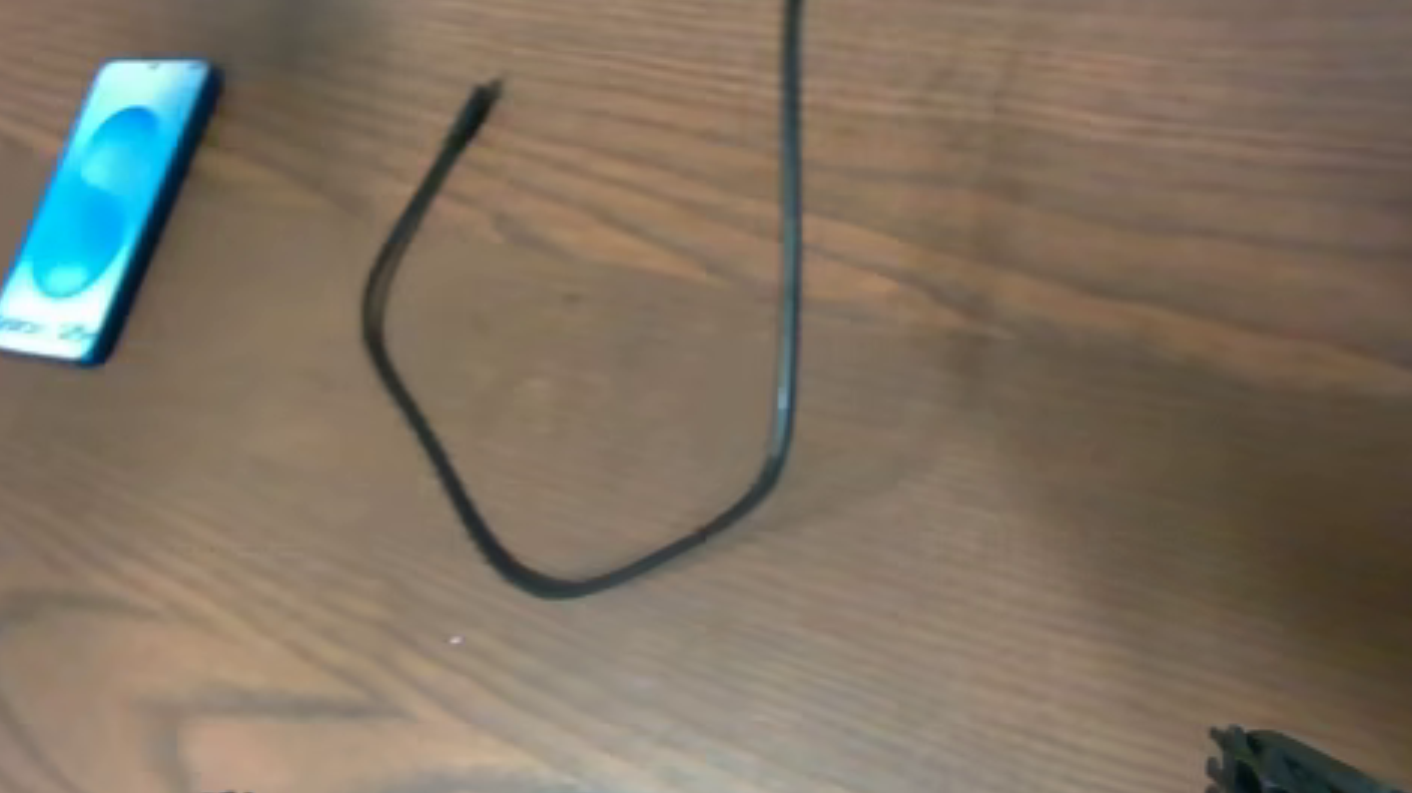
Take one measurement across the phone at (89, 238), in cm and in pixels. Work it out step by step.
True span ≈ 15.1 cm
Edges: (41, 355), (164, 61)
Span in the image = √((164 − 41)² + (355 − 61)²) = 319 px
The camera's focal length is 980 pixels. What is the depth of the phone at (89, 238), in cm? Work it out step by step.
Depth = focal length × true span / span in the image = 980 × 15.1 / 319 = 46.4 cm
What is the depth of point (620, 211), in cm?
37.3
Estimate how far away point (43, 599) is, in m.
0.40
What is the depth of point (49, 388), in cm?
43.5
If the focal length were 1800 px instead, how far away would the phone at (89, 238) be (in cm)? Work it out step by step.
Depth = focal length × true span / span in the image = 1800 × 15.1 / 319 = 85.2 cm
